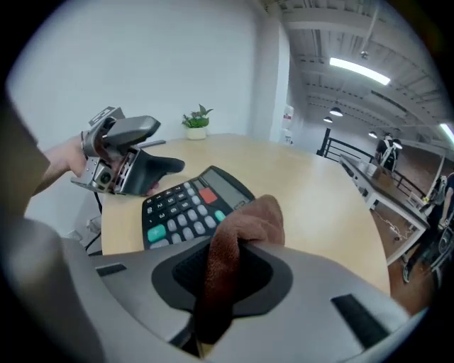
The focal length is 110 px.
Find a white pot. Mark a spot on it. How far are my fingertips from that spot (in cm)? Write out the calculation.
Where the fingertips would meet: at (219, 230), depth ≈ 10.7 cm
White pot: at (194, 134), depth ≈ 64.3 cm
Forward = object depth - fingertip depth = 64.3 - 10.7 = 53.6 cm
Right of the fingertips ≈ -19.4 cm
Down from the fingertips ≈ -35.3 cm
Distance = √(forward² + right² + down²) = √(53.6² + (-19.4)² + (-35.3)²) = 67.0 cm
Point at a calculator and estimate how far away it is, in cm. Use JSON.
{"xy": [188, 210], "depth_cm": 14.6}
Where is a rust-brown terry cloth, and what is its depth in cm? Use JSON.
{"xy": [259, 222], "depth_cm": 9.9}
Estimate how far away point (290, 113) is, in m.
1.61
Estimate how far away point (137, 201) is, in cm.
17.4
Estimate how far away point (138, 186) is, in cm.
15.6
